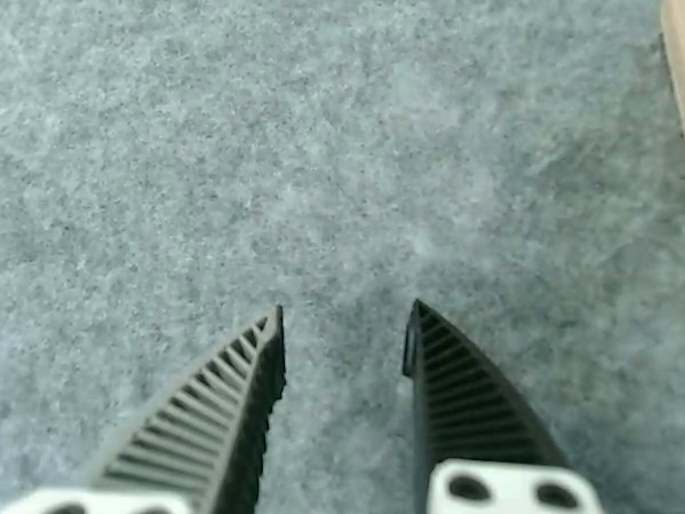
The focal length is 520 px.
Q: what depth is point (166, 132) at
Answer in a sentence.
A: The distance from the camera to point (166, 132) is 152 mm.
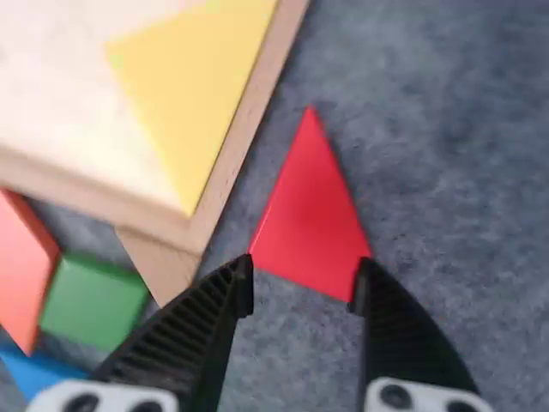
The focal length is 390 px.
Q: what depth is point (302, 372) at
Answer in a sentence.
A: The distance from the camera to point (302, 372) is 183 mm.
